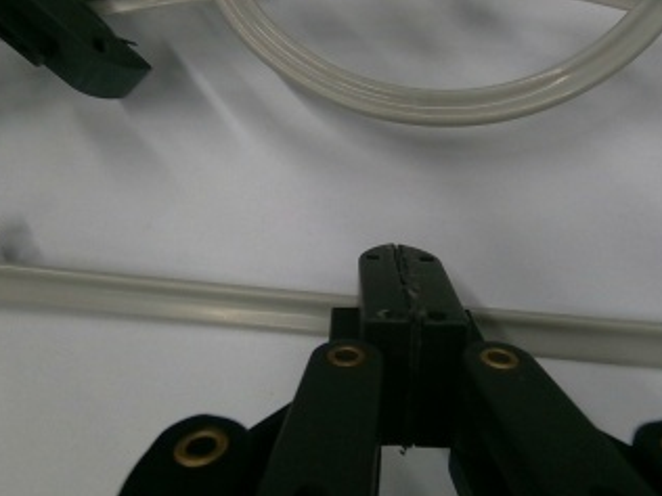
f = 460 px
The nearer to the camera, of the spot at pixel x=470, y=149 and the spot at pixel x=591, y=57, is the spot at pixel x=591, y=57.
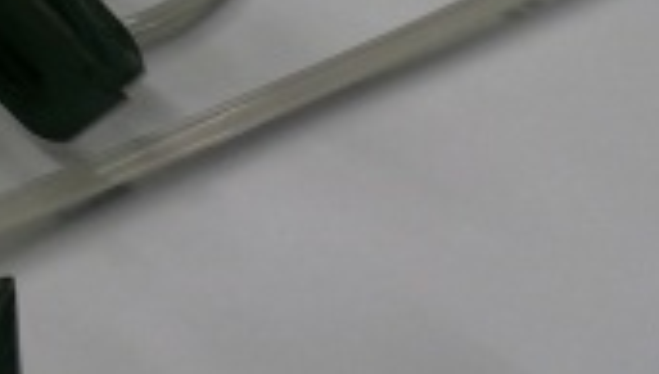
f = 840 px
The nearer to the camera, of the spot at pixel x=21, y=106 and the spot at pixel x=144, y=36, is the spot at pixel x=21, y=106.
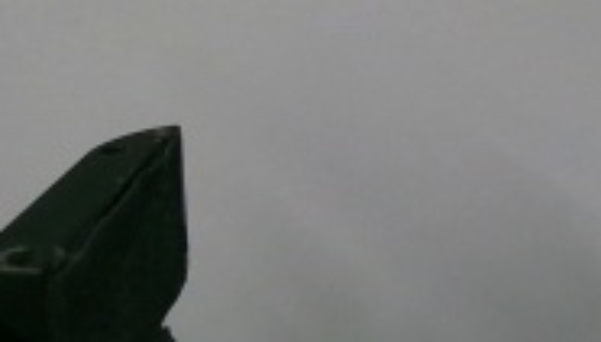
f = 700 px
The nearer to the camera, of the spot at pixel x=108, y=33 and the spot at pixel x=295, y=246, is the spot at pixel x=295, y=246.
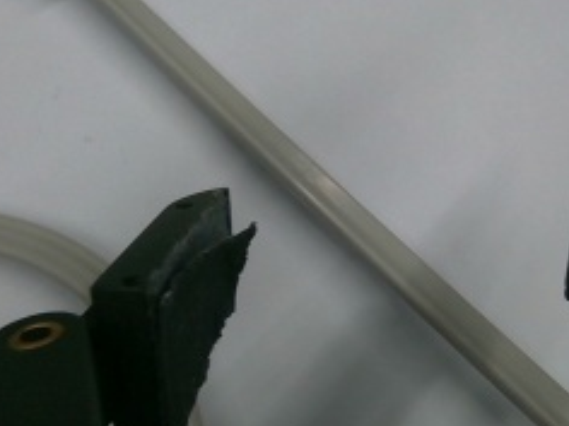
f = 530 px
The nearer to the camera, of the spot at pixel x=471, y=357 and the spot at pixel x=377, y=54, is the spot at pixel x=471, y=357.
